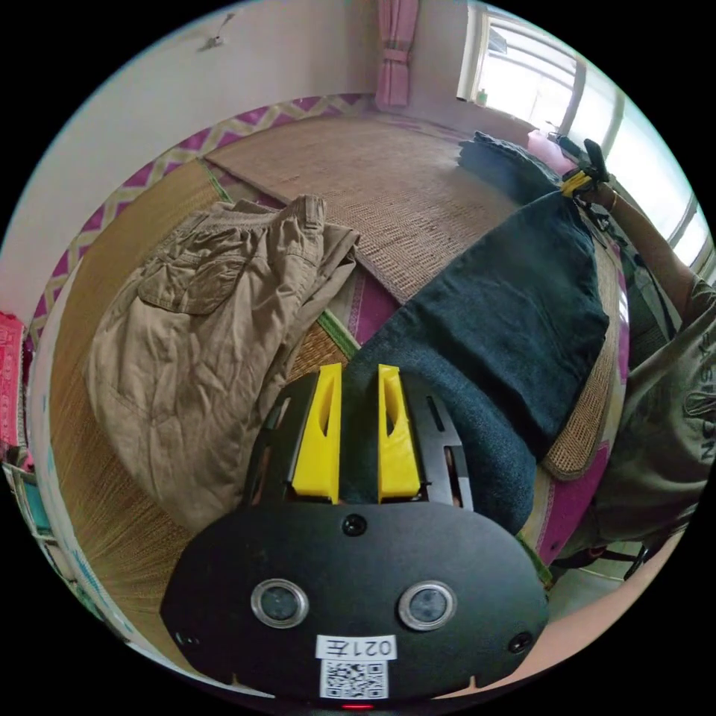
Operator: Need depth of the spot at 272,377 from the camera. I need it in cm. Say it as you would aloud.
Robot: Twenty centimetres.
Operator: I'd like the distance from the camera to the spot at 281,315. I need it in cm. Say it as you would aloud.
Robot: Eighteen centimetres.
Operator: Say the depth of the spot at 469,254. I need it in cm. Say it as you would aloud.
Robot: Twenty-nine centimetres.
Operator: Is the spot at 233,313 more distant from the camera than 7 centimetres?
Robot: Yes.
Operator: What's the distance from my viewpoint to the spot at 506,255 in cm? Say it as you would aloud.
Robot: Thirty centimetres.
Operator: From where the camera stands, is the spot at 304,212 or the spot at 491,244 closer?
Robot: The spot at 304,212.
